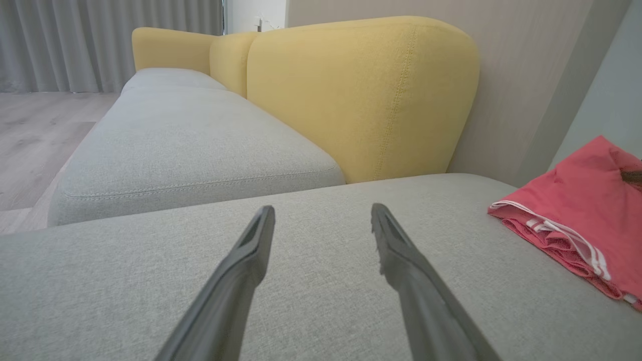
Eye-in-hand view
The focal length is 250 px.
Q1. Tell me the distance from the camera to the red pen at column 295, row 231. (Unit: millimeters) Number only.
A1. red pen not visible

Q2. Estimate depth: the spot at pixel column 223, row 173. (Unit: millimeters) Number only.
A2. 461

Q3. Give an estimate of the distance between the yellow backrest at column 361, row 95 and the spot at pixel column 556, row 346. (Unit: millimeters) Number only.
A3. 548

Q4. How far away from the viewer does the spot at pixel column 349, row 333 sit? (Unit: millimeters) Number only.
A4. 166

